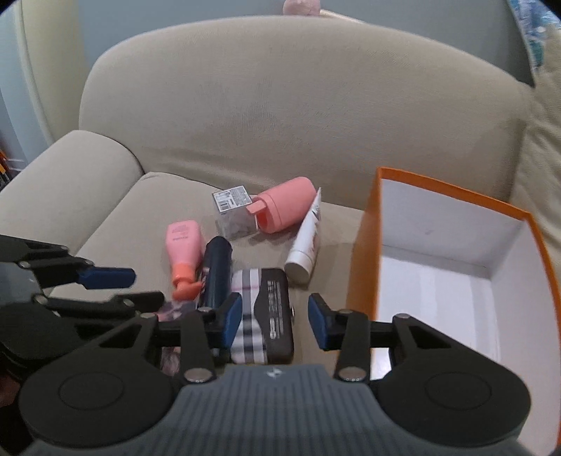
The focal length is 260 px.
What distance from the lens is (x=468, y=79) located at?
0.251m

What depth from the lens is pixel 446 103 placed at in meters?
0.274

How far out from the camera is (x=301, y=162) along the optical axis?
36.9cm

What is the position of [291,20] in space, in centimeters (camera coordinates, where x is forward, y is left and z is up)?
(29.6, -1.3, 32.2)

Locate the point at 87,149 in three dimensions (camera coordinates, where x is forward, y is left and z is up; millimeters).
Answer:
(407, 401, 178)

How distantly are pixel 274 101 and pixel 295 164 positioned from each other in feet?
0.319

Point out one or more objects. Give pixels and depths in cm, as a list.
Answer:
- beige fabric sofa (281, 116): 34.4 cm
- rounded armrest (70, 182): 35.3 cm

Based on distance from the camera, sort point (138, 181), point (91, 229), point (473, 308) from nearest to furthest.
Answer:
point (473, 308) → point (91, 229) → point (138, 181)

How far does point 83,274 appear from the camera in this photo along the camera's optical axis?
5.86 inches

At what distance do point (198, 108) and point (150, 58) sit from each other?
16.3 centimetres

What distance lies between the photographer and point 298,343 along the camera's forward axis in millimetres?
241

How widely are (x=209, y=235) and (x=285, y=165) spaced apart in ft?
0.494

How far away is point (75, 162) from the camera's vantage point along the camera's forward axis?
37.5cm

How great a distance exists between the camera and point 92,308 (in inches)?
4.60

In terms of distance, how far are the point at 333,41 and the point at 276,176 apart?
222mm

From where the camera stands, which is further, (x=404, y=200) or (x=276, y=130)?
(x=276, y=130)

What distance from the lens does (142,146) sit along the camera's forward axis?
1.444ft

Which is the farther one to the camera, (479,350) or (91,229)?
(91,229)
